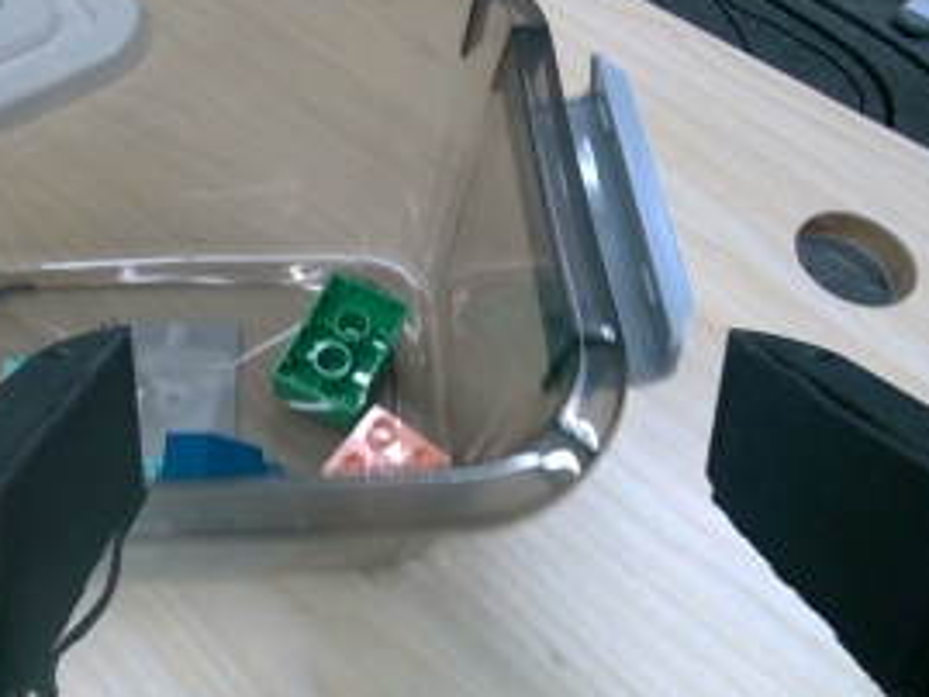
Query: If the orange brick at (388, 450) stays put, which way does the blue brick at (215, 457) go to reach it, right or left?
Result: right
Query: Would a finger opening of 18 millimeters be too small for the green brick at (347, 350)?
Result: yes
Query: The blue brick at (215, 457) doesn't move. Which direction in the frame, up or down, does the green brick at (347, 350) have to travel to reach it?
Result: down
